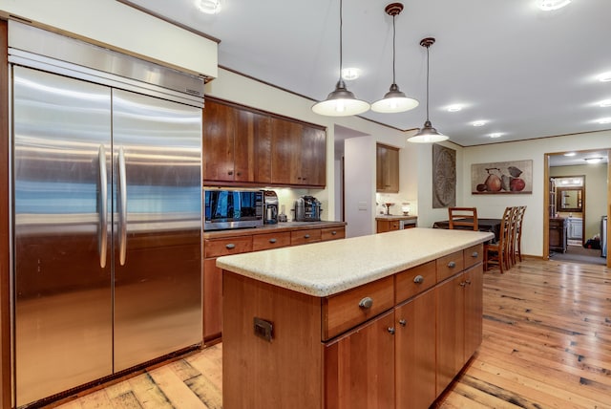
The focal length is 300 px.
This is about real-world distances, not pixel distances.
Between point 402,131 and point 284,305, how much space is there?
16.8 ft

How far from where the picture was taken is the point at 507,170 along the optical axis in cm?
645

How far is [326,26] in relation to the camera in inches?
88.2

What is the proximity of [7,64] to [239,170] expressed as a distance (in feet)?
5.62

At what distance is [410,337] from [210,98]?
2.49 m

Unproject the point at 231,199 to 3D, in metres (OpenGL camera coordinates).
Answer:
(-0.68, 0.05, -2.81)

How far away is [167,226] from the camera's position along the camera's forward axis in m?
2.19

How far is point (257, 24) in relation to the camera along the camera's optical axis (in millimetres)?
2230

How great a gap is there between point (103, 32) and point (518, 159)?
7236 mm

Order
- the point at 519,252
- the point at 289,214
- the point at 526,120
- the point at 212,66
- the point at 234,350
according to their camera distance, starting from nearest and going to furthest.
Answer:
the point at 234,350 < the point at 212,66 < the point at 289,214 < the point at 526,120 < the point at 519,252

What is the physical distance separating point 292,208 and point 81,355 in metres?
2.59

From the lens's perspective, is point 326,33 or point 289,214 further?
point 289,214

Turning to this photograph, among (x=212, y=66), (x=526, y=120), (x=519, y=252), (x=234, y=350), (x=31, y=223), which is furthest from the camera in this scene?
(x=519, y=252)

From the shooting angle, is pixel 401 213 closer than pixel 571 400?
No

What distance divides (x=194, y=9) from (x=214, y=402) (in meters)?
2.51

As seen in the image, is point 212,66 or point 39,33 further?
point 212,66

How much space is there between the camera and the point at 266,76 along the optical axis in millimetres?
3150

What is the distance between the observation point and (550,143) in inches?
236

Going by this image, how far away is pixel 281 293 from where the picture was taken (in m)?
1.16

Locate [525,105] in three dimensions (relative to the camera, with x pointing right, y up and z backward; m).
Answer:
(2.96, 1.33, -4.09)

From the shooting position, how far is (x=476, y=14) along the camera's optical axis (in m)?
2.10

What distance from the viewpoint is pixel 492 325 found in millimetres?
2910

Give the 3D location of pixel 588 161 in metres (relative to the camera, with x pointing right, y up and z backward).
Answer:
(7.52, 1.13, -8.09)
